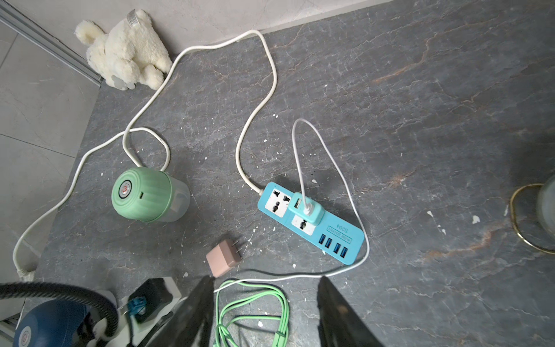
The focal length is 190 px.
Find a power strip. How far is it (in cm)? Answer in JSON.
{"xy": [336, 237], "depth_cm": 26.8}
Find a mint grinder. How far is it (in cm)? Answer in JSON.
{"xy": [141, 195], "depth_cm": 30.2}
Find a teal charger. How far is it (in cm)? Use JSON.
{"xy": [310, 210], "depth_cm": 23.1}
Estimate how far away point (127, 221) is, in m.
0.45
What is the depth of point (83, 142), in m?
0.59
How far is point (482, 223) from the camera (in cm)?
24.7
